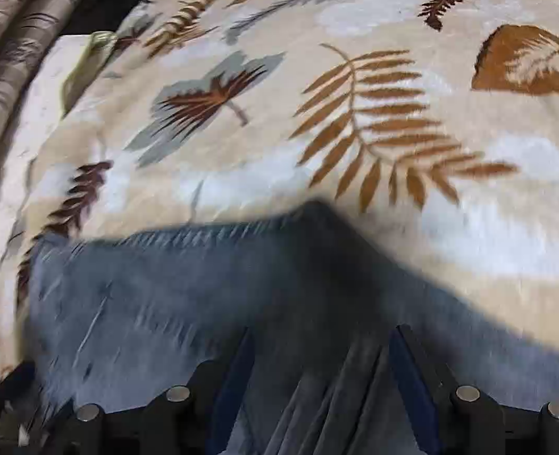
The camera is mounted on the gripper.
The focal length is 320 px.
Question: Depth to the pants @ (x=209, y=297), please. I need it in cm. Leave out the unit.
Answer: 17.5

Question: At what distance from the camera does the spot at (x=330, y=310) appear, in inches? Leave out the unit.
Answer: 5.9

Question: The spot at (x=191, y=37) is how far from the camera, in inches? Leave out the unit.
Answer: 14.5

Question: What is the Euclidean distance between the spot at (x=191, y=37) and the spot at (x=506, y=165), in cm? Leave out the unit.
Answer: 39.9

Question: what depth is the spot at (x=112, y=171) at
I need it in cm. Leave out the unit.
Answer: 28.8

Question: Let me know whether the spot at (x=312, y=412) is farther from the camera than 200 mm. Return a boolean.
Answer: false

